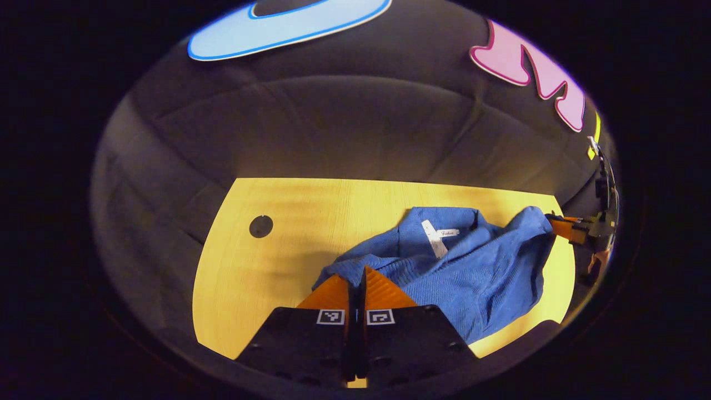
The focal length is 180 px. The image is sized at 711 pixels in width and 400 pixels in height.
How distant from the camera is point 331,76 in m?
0.16

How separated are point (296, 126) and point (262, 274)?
1.001 ft

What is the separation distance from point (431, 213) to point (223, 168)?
1.587 feet

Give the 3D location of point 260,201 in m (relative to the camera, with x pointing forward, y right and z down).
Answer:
(0.365, -0.212, -0.006)

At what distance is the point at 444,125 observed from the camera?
0.23 m

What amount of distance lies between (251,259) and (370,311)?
32.0cm

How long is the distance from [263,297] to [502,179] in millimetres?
621

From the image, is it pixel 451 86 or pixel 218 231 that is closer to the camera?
pixel 451 86

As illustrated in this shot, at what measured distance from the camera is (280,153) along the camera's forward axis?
0.30m

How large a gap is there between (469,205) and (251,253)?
501mm

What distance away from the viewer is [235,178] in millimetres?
383

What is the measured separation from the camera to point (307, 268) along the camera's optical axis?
0.29m

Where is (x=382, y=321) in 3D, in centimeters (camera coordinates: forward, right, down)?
(6.4, 1.3, 6.1)

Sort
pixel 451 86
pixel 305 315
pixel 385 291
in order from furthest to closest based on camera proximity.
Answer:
pixel 451 86
pixel 385 291
pixel 305 315

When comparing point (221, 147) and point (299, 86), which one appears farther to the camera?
point (221, 147)

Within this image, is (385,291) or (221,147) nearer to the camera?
(385,291)

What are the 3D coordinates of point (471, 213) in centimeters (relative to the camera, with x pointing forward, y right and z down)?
(31.8, 25.1, 2.1)

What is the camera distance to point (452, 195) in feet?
1.22

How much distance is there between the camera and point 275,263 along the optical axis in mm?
299

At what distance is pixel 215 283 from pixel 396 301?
392 mm

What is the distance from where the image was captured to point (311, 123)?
0.24m

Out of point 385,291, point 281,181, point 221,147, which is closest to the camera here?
point 385,291

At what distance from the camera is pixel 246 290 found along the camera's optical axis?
262 mm
